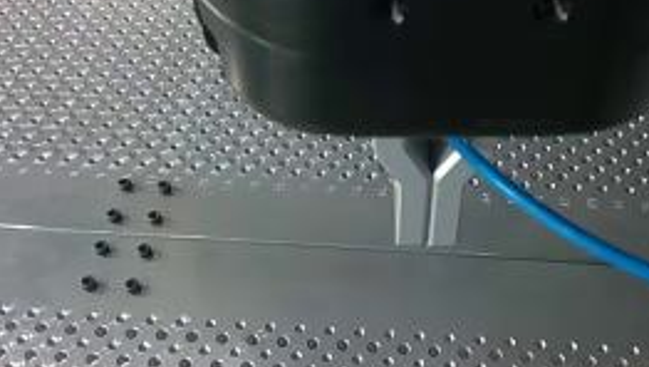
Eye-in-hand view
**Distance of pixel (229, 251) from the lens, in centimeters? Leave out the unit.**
54.4

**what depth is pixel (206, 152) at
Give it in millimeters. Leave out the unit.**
610

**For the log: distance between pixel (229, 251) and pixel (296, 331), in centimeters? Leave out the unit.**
8.2

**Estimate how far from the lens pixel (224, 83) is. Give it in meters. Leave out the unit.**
0.665

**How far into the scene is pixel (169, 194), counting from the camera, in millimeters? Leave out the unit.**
581

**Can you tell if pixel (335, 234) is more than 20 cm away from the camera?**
Yes.

